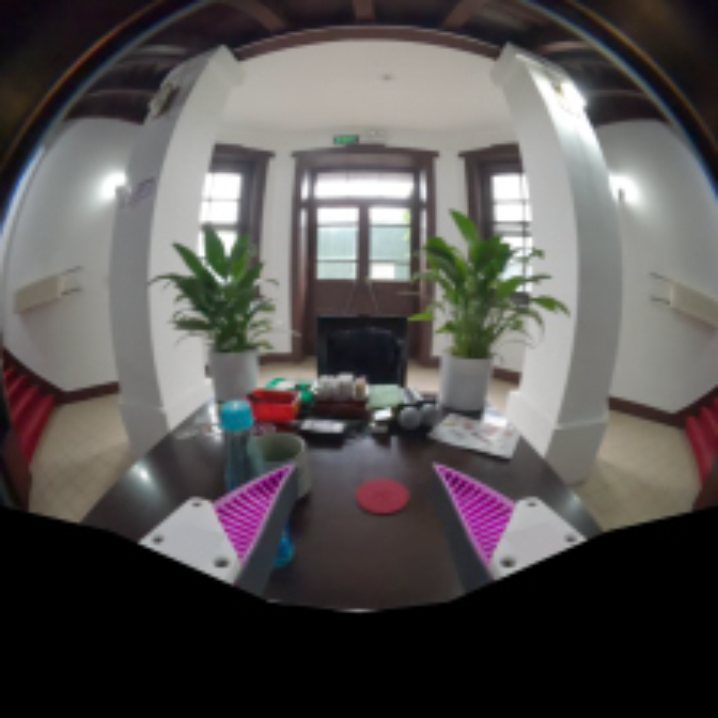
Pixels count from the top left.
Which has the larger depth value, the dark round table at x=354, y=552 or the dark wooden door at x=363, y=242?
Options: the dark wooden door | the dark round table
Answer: the dark wooden door
